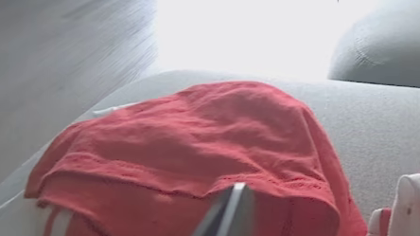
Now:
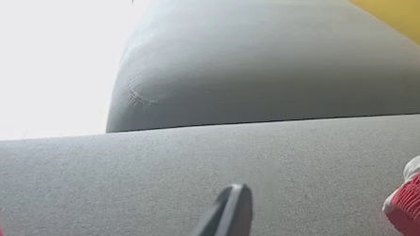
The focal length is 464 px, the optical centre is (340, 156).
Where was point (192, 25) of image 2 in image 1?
[410, 0]
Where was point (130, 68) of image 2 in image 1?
[356, 32]
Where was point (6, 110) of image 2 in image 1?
[225, 57]
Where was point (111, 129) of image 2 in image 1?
[334, 82]
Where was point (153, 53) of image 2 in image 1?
[378, 21]
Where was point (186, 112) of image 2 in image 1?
[404, 76]
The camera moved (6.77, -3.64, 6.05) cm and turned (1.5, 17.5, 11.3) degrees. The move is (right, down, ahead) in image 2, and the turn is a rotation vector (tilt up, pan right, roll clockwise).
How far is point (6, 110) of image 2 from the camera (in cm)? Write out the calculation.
Match in image 1: (225, 57)
Lens distortion: too large to triangulate
Estimated depth ≈ 126.8 cm
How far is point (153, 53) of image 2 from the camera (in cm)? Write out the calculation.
Match in image 1: (378, 21)
Lens distortion: small
Without the rotation = (378, 21) rotated by (-1.5, -17.5, -11.3) degrees = (208, 39)
Shift in x = 208 − 153 = 55 px
Pixels from centre = 208 − 340 = -132 px
Depth = (focal length × move right − pixels from centre × move ahead) ÷ shift = (464 × 6.77 − (-132) × 6.05) ÷ 55 = (3141.28 − (-798.6)) ÷ 55 = 3939.88 ÷ 55 = 71.6 cm
